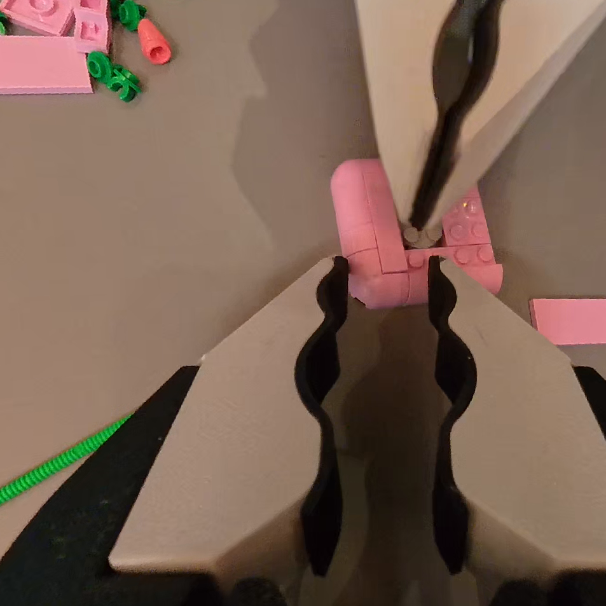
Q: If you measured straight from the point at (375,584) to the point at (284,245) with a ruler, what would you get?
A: Approximately 3.8 in.
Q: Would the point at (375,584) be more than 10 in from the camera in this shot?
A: No.
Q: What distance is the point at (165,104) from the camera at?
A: Approximately 6.4 in.
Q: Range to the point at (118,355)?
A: Approximately 5.5 in.
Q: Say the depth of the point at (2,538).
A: Approximately 5.0 in.
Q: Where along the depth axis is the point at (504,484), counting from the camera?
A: Approximately 2.7 in.
